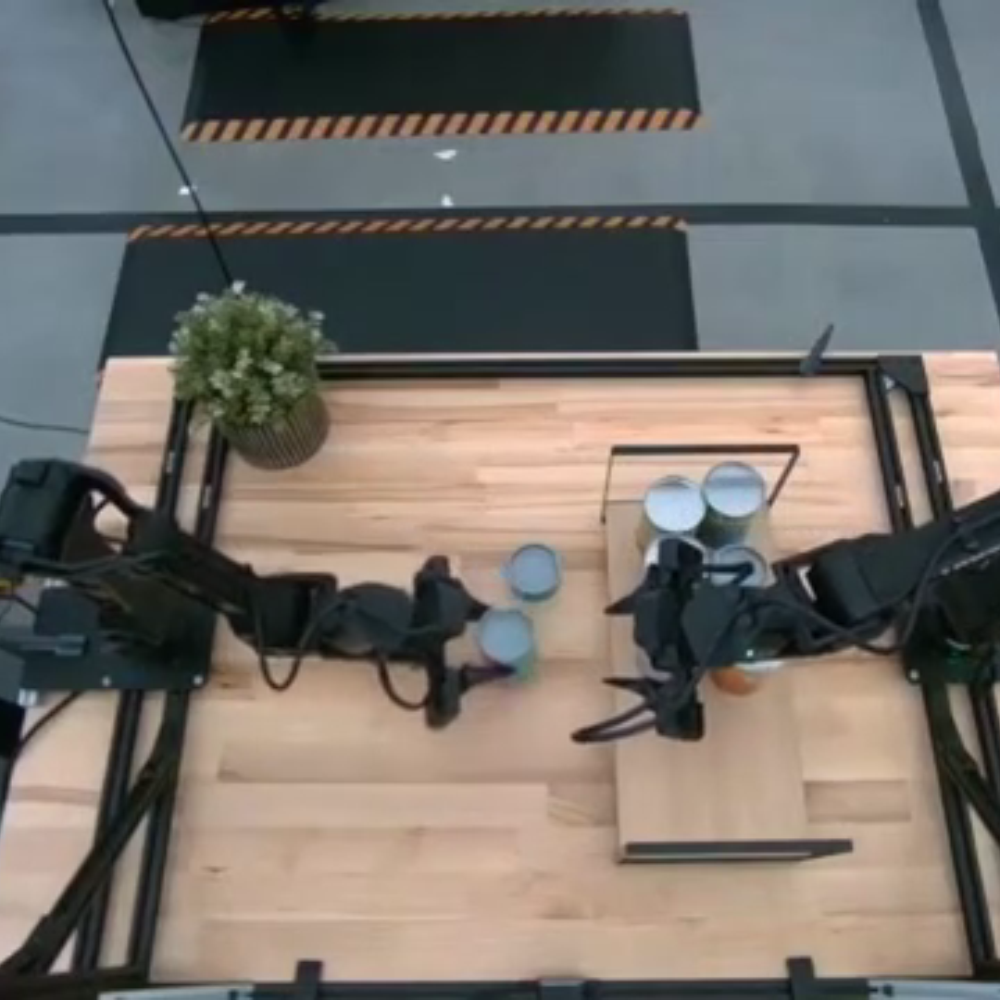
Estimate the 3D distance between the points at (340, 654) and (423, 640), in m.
0.084
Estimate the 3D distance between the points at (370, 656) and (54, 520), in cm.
33.0
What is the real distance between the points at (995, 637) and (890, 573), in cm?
30.4
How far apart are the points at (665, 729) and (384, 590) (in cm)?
28.6
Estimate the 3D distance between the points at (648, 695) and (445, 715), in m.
0.214
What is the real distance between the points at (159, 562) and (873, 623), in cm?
56.8
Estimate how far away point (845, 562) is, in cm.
70.3
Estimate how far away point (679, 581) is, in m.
0.833
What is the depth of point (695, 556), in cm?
83.6
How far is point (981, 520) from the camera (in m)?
0.676
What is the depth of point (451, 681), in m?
0.892
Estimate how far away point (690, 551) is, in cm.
83.0
